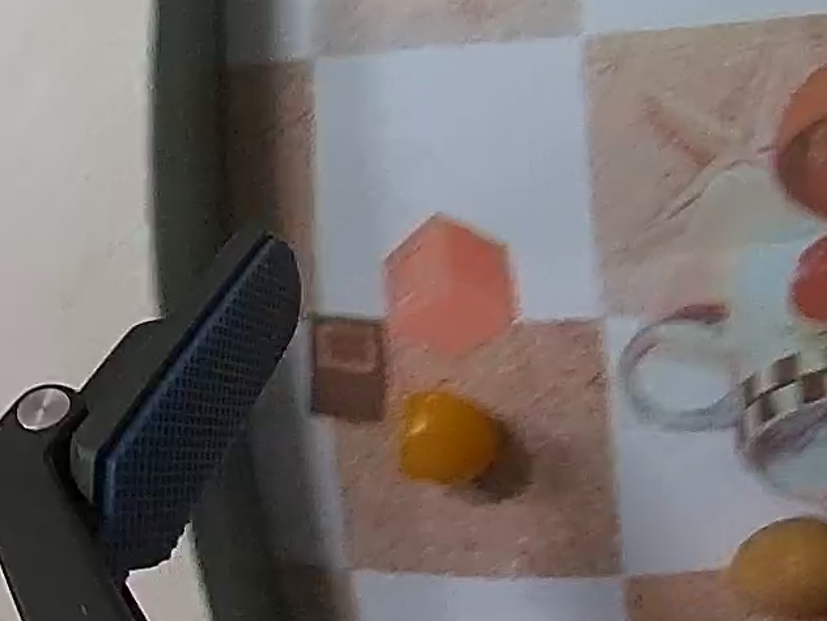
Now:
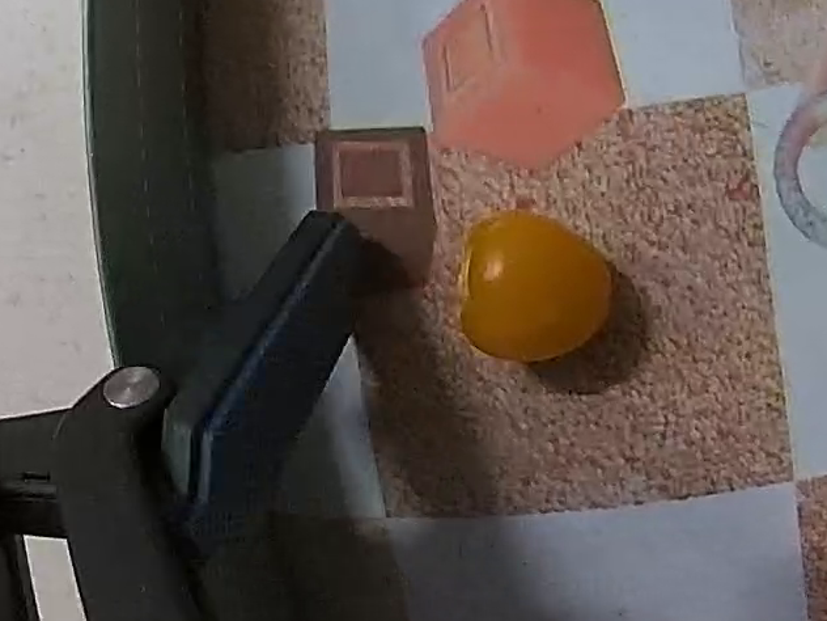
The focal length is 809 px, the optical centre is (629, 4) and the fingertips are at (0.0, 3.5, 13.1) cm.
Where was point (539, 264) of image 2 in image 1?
[451, 420]
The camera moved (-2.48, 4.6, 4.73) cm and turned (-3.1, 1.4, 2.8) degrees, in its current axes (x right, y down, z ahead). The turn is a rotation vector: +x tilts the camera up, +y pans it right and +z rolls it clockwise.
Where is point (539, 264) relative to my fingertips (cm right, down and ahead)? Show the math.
In image 1: (451, 420)
Lens distortion: too large to triangulate
Depth ≈ 10.3 cm
Right of the camera = (x - centre x) × depth / focal length = (539 - 629) × 10.3 / 809 = -1.1 cm
Down from the camera = (y - centre y) × depth / focal length = (264 - 4) × 10.3 / 809 = 3.3 cm
Offset = (right, down, depth) - fingertips = (-1.1, 3.3, 10.3) - (0.0, 3.5, 13.1) = (-1.1, -0.2, -2.8) cm
Between the fingers? maybe
